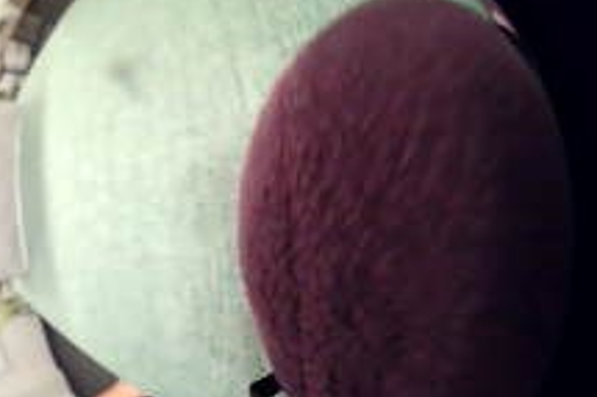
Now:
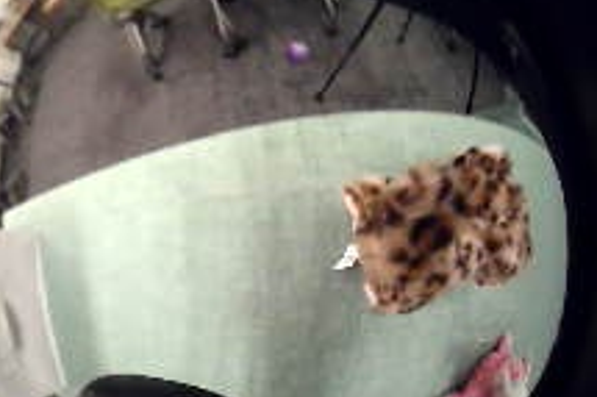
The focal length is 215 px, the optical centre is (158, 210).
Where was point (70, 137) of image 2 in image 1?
hidden
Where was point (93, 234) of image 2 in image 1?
[54, 53]
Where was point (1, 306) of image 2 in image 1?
out of view
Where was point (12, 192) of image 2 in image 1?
hidden
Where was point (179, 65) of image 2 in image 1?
hidden
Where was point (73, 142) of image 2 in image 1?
hidden
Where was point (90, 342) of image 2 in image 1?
[40, 173]
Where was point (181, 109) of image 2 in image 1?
hidden
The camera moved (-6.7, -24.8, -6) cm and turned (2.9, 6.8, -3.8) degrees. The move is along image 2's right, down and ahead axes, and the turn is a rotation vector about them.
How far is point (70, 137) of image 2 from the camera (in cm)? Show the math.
In image 1: hidden, so can't triangulate
Depth ~ 167.8 cm
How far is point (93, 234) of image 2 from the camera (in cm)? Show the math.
In image 1: (54, 53)
Lens distortion: too large to triangulate
Depth ~ 28.8 cm
